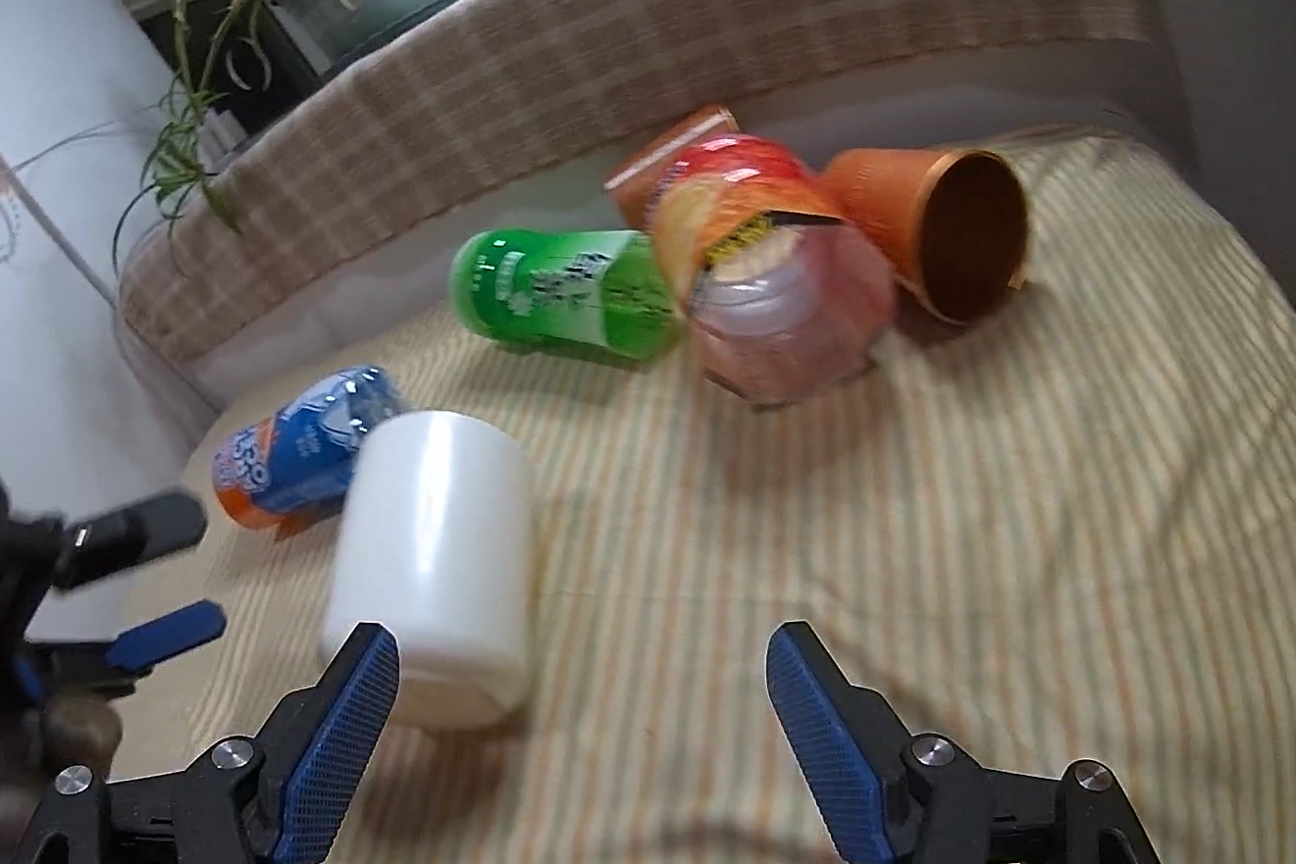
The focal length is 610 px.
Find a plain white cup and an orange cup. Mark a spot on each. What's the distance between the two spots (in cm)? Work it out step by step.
Plain white cup: pixel (434, 537), depth: about 18.0 cm
Orange cup: pixel (946, 214), depth: about 20.3 cm
Difference across the image: about 23.6 cm
Depth difference = 20.3 - 18.0 = 2.3 cm
Distance = sqrt(difference across the image^2 + depth difference^2) = sqrt(23.6^2 + 2.3^2) = 23.7 cm
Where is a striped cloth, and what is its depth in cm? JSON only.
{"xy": [1087, 524], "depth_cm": 13.4}
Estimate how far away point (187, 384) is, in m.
0.572
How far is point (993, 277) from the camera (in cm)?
20.0
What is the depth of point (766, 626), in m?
0.174
